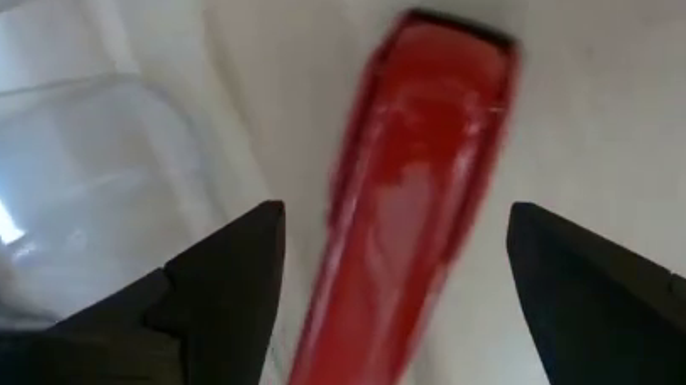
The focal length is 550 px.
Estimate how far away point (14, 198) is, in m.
0.255
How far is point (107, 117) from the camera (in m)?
0.221
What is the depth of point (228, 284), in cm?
7.1
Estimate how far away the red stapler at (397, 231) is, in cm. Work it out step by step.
Actual size ≈ 3.6 cm
Opposite edges: (330, 213), (460, 249)
Size in pixels = √((460 − 330)² + (249 − 213)²) = 135 px
Depth = focal length × actual size / size in pixels = 550 × 3.6 / 135 = 14.7 cm
